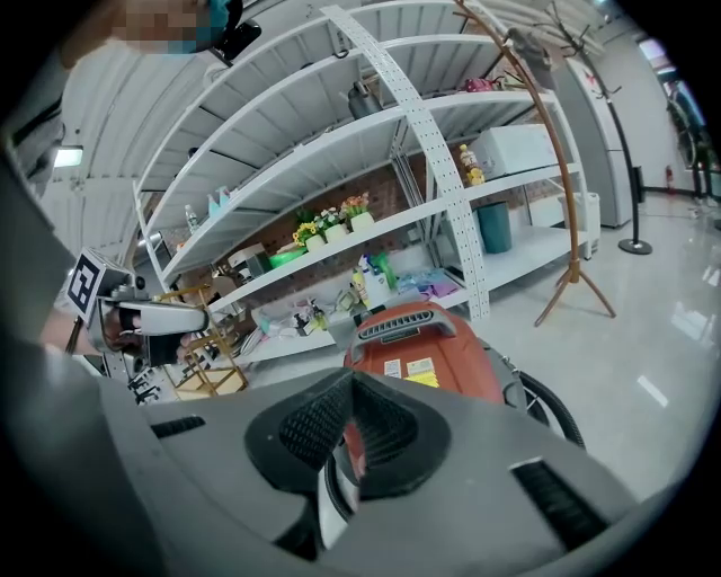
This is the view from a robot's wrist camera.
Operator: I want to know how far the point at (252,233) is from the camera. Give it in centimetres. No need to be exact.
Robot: 130 centimetres or so.
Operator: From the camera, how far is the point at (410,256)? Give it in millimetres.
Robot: I'd estimate 1292 millimetres.
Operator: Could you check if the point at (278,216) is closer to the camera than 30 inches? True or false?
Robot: false
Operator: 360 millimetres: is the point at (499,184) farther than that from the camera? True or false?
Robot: true
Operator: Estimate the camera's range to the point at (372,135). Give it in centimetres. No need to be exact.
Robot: About 65 centimetres.
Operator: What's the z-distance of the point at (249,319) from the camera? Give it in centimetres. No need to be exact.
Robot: Depth: 138 centimetres.
